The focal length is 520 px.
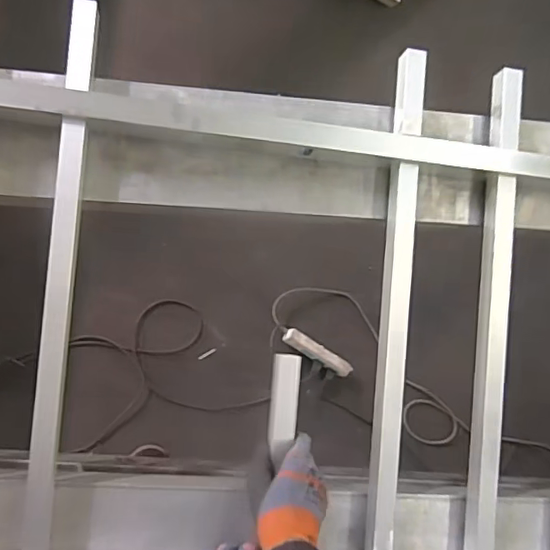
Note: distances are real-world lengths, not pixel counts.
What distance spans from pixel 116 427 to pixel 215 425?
23.6 centimetres

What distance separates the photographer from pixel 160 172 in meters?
0.633

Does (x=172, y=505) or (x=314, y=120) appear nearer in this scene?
(x=172, y=505)

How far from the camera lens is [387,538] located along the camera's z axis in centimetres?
60.7

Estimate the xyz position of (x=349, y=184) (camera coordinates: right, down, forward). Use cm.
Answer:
(9.4, -11.4, 68.8)

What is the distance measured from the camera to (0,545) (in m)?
0.548

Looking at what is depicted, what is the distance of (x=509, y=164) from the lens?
690mm

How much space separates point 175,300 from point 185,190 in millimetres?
631

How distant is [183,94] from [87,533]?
1.776 ft

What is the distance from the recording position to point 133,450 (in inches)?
45.61

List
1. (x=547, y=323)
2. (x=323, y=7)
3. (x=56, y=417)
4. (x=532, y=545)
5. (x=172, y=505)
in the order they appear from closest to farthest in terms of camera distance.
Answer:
(x=56, y=417), (x=172, y=505), (x=532, y=545), (x=547, y=323), (x=323, y=7)

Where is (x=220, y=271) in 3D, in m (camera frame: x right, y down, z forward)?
(-0.132, -0.007, 1.224)

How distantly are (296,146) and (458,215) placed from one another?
0.770 ft

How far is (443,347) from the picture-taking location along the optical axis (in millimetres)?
1287

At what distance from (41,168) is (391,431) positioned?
0.518 m

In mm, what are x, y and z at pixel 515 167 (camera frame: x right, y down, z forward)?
(302, -133, 693)

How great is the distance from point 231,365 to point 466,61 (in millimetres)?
811

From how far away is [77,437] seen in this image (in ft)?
3.765

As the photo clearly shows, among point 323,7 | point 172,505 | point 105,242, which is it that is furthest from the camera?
point 323,7

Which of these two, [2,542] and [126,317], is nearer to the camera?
[2,542]

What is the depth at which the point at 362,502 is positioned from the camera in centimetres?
63.8

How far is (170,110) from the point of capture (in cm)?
61.7

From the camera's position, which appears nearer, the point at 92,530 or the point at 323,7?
the point at 92,530
